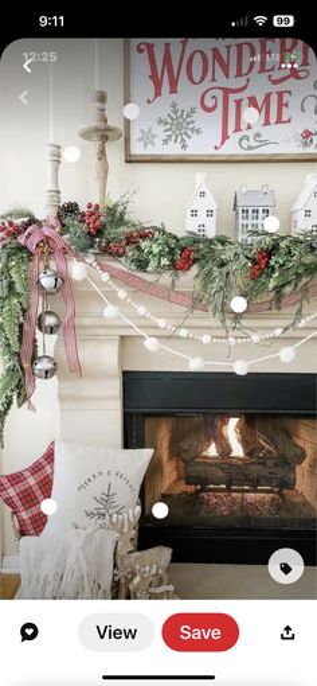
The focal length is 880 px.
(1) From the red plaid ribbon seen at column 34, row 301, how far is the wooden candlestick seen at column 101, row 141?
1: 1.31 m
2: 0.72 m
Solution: 2
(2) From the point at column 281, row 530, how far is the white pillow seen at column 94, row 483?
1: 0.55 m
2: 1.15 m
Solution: 2
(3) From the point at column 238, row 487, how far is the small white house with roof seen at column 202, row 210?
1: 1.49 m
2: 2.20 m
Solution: 1
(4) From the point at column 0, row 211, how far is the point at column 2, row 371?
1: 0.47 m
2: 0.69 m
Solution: 2
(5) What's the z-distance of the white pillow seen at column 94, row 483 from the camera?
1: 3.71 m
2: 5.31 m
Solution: 1
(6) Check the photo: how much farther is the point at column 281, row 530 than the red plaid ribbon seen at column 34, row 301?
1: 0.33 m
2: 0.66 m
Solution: 2
